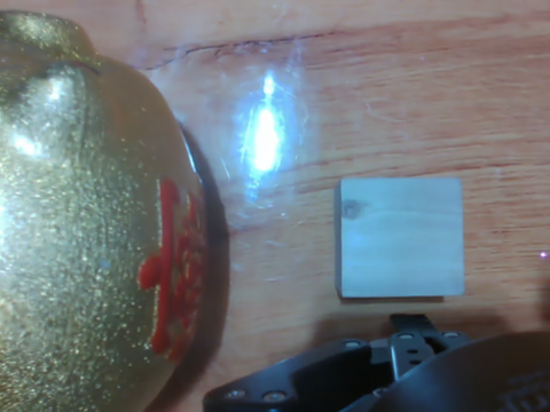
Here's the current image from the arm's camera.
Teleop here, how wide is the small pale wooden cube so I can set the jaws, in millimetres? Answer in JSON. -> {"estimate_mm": 51}
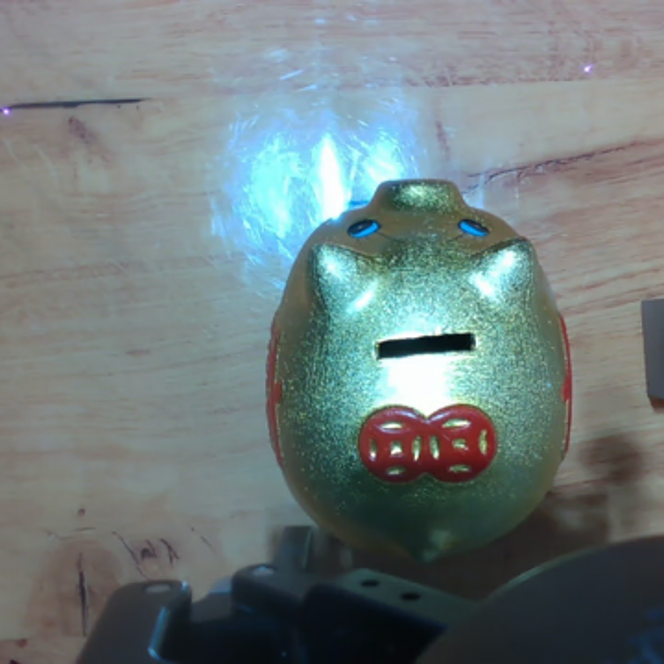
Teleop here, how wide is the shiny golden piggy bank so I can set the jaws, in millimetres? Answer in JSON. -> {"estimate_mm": 120}
